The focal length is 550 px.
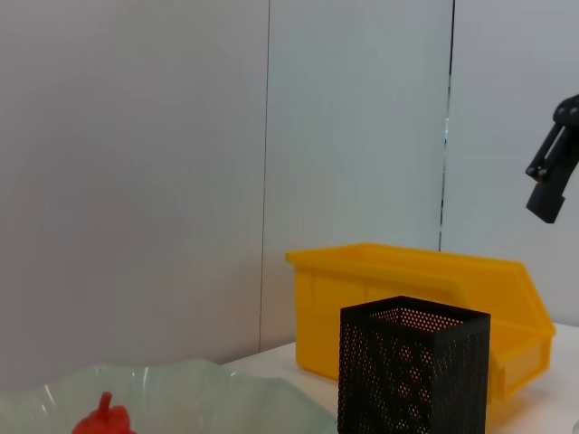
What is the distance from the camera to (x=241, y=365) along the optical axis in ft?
1.85

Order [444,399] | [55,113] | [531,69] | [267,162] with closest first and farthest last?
[444,399] < [55,113] < [267,162] < [531,69]

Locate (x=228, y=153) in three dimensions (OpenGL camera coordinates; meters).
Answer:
(-0.057, 0.068, -0.568)

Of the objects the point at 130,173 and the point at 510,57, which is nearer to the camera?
the point at 130,173

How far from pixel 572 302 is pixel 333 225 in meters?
0.36

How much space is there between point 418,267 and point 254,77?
265 mm

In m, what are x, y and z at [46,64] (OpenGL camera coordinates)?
(-0.181, 0.119, -0.426)

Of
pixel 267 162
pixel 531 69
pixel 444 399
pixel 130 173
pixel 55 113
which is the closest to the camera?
pixel 444 399

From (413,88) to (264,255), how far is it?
1.204 ft

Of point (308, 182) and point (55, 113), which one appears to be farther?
point (308, 182)

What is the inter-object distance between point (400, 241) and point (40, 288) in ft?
1.73

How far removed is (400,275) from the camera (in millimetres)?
455

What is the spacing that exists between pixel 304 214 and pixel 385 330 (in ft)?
1.11

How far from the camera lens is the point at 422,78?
0.82m

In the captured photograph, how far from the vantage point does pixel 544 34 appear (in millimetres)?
779

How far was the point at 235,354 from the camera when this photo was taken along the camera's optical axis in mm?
597

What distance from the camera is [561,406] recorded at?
19.18 inches

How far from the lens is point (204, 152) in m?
0.54

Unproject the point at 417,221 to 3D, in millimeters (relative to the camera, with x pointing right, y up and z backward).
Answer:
(206, -4, -847)

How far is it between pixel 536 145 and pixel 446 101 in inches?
6.07

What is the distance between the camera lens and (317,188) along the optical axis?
0.67 meters

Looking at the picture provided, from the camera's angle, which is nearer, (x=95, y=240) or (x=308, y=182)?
(x=95, y=240)

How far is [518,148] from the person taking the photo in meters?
0.81
